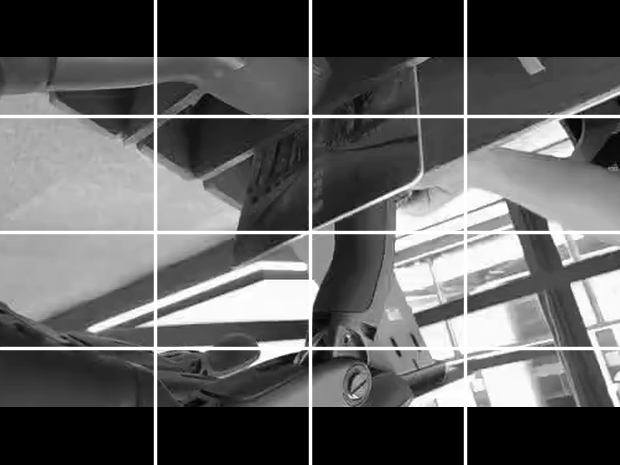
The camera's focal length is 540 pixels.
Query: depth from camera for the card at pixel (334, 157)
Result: Roughly 138 mm
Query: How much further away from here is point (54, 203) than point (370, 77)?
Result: Roughly 2228 mm
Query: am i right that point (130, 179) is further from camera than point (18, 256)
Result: No
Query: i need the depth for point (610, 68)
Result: Roughly 127 mm
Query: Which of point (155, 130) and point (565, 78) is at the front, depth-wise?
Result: Point (565, 78)
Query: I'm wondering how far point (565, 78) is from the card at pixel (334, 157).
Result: Roughly 62 mm
